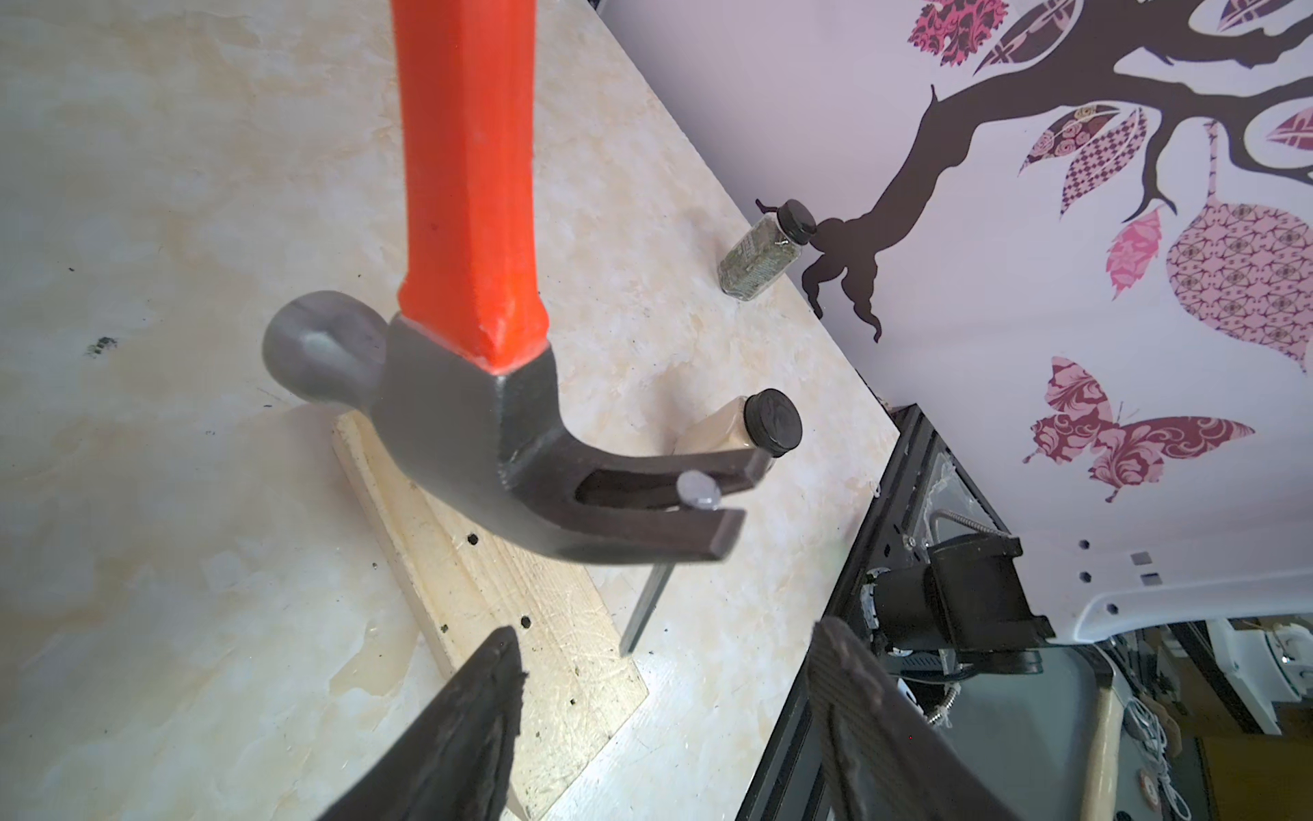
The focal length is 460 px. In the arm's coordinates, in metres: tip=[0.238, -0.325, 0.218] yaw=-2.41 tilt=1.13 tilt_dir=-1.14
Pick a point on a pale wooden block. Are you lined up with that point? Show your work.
Pale wooden block: pixel (472, 588)
Spot straight below the gripper: (457, 687)
Gap right in the picture ~ -0.010 m (as if seen from straight overhead; perspective puts the point's pixel right of the landing spot)
Gap up in the picture ~ 0.038 m
Picture right, in the arm's axes = (cos(yaw), sin(yaw)) = (cos(-2.41), sin(-2.41)) = (-0.744, -0.668)
Picture up, in the arm's axes = (-sin(yaw), cos(yaw)) = (0.668, -0.744)
Move = gap right * picture right + gap up * picture up = -0.010 * (-0.744, -0.668) + 0.038 * (0.668, -0.744) = (0.033, -0.022) m
New position = tip + move = (0.238, -0.325) + (0.033, -0.022) = (0.271, -0.347) m
Length of the move = sqrt(0.033**2 + (-0.022)**2) = 0.040 m
Lined up (within 0.02 m)? 0.040 >= 0.02, so no
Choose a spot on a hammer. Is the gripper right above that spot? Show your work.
Hammer: pixel (448, 374)
Spot straight below the gripper: (457, 687)
Gap right in the picture ~ -0.054 m
Gap up in the picture ~ 0.036 m
Picture right, in the arm's axes = (cos(yaw), sin(yaw)) = (cos(-2.41), sin(-2.41)) = (-0.744, -0.668)
Picture up, in the arm's axes = (-sin(yaw), cos(yaw)) = (0.668, -0.744)
Move = gap right * picture right + gap up * picture up = -0.054 * (-0.744, -0.668) + 0.036 * (0.668, -0.744) = (0.064, 0.009) m
New position = tip + move = (0.238, -0.325) + (0.064, 0.009) = (0.302, -0.316) m
Length of the move = sqrt(0.064**2 + 0.009**2) = 0.065 m
Lined up (within 0.02 m)? 0.065 >= 0.02, so no
